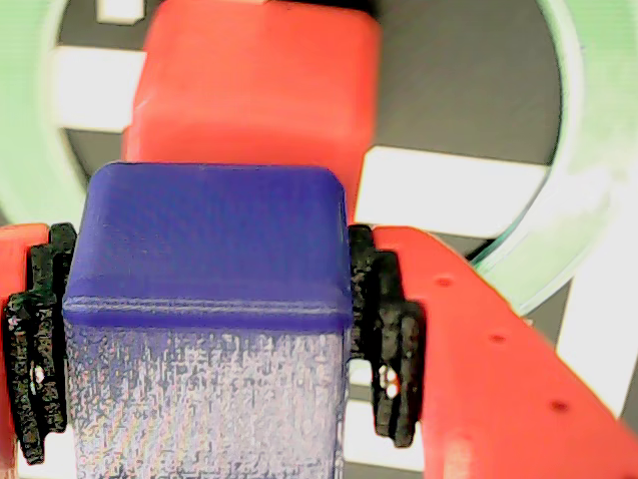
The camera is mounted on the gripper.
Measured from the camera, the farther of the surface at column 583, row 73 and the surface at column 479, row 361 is the surface at column 583, row 73.
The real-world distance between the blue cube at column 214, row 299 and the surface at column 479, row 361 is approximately 4.0 cm.
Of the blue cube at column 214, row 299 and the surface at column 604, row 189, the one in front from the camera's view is the blue cube at column 214, row 299.
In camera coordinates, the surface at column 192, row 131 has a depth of 13.5 cm.
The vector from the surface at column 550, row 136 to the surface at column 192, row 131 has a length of 10.0 cm.
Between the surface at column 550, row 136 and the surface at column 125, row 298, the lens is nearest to the surface at column 125, row 298.
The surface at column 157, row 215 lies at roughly 11.0 cm from the camera.
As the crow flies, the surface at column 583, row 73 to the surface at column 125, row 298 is 13.1 cm.
